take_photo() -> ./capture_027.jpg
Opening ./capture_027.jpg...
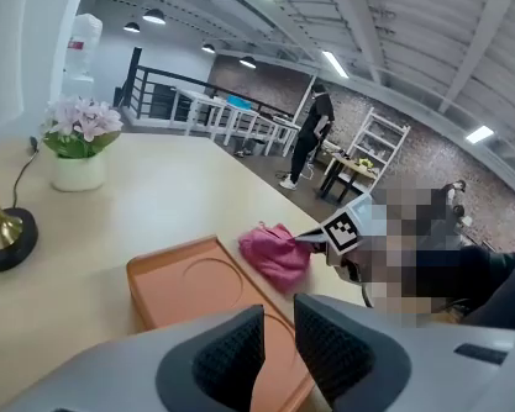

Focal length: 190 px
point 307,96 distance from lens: 4.78 m.
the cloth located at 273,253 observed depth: 0.38 m.
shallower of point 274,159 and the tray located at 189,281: The tray located at 189,281.
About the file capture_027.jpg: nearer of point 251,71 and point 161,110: Point 161,110.
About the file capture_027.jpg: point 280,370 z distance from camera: 0.17 m.
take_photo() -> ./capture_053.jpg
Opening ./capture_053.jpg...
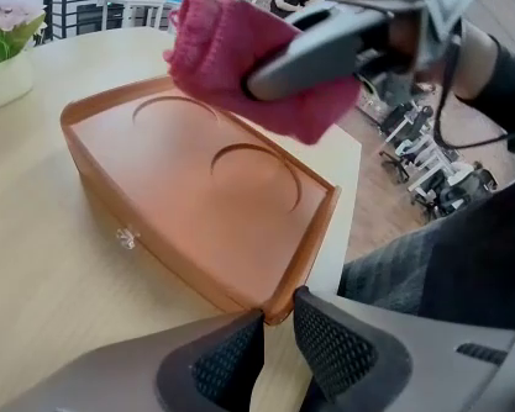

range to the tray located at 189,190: 0.13 m.
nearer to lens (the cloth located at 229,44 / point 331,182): The cloth located at 229,44.
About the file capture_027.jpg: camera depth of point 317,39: 3.16 m.
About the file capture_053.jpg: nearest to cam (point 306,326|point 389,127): Point 306,326.
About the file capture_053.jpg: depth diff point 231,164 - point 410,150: -2.12 m.
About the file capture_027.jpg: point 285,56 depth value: 4.78 m.
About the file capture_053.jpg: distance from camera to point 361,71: 0.11 m.
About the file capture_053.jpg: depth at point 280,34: 0.09 m.
